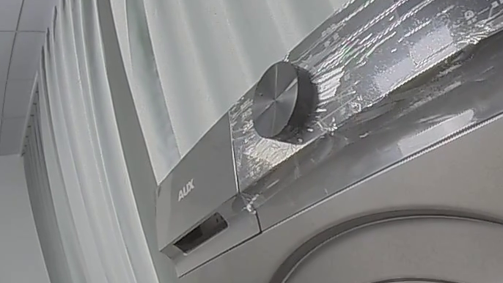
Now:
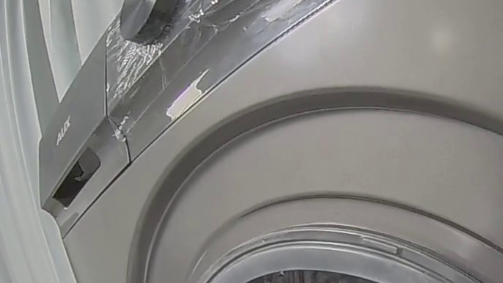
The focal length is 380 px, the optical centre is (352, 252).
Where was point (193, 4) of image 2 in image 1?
[326, 116]
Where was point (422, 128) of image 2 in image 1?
out of view
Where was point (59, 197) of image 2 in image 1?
[180, 244]
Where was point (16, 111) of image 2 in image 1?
[98, 134]
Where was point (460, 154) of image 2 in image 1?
out of view
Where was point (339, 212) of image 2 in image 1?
out of view
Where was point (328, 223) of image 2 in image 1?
out of view
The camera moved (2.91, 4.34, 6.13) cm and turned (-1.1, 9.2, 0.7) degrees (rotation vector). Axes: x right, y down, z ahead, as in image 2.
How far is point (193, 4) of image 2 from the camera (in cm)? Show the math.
Same point in image 1: (326, 116)
Lens distortion: too large to triangulate
Estimated depth ≈ 18.2 cm
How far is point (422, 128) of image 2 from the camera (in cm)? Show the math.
Same point in image 1: out of view, so can't triangulate
Estimated depth ≈ 15.8 cm
